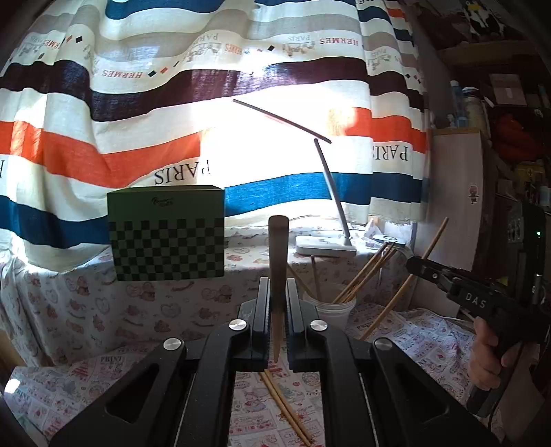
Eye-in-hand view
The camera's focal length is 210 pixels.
the green checkered box @ 167,233 z distance from camera: 26.6 cm
the striped curtain @ 206,102 z distance from camera: 32.9 cm
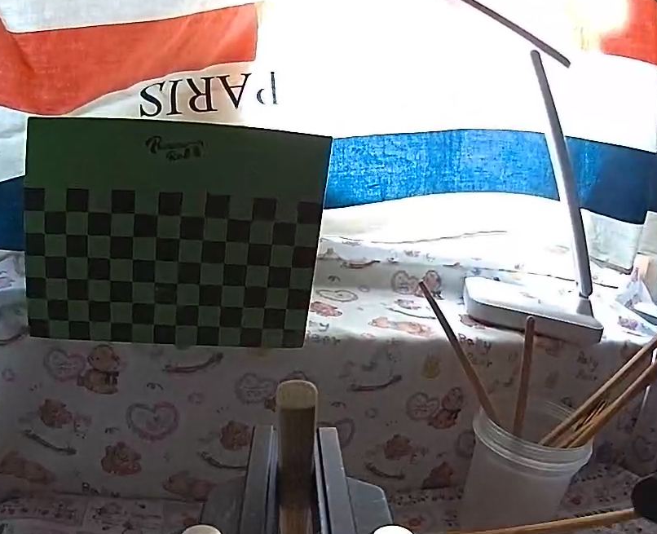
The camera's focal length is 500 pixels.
the translucent plastic cup @ 522,469 z distance from camera: 30.7 cm
the checkered green box @ 173,236 z distance from camera: 27.2 cm
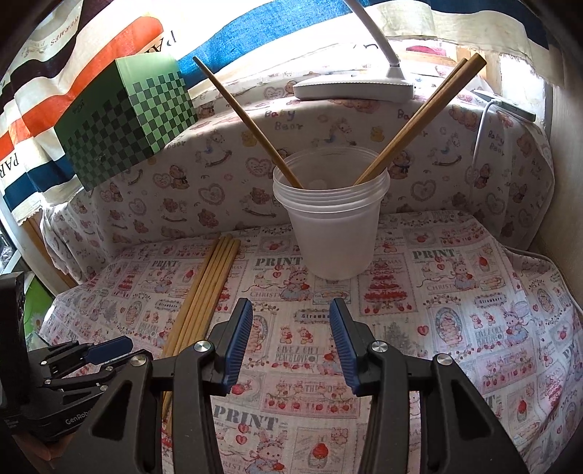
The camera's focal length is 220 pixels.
the white desk lamp @ 353,88 z distance from camera: 17.0 cm
the green checkered box @ 124,120 z distance from camera: 16.5 cm
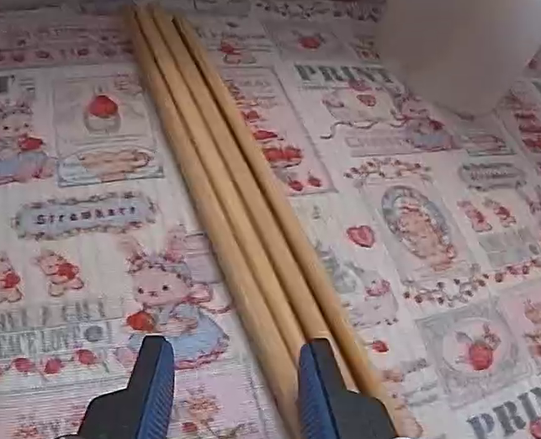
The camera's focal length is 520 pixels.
the spot at 361,118 z distance from camera: 22.1 cm
the spot at 145,346 z distance from camera: 11.5 cm
